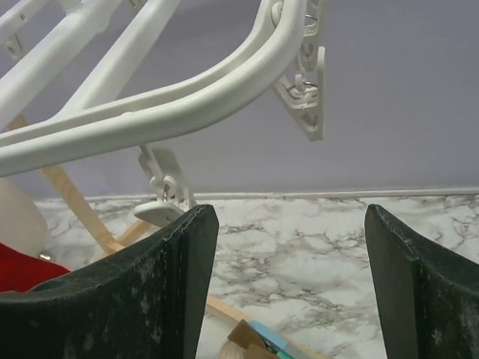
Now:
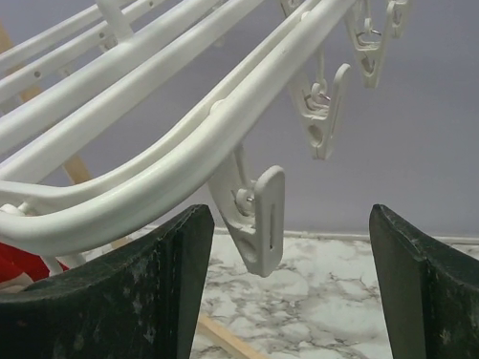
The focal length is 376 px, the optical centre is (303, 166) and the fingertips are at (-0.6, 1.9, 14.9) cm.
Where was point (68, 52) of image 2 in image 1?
[9, 24]
